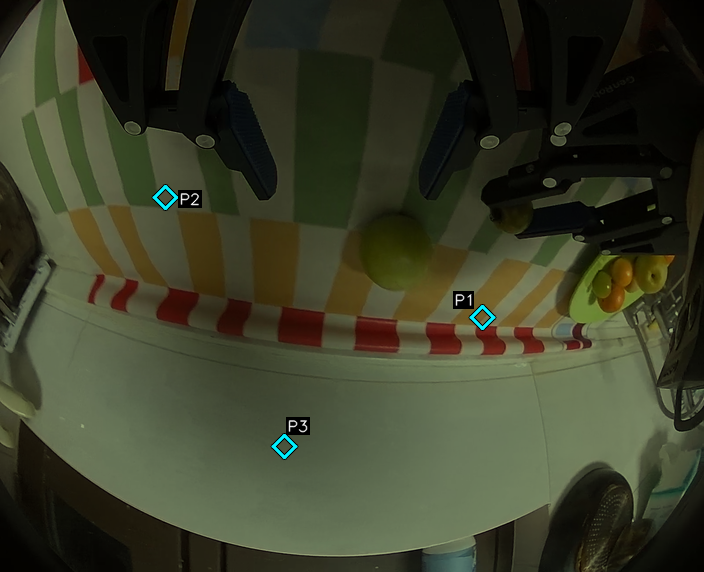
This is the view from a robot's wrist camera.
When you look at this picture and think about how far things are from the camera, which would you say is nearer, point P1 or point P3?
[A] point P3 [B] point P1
[A]
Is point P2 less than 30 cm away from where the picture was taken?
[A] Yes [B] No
[A]
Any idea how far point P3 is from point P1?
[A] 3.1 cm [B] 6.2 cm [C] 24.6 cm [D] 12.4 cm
[C]
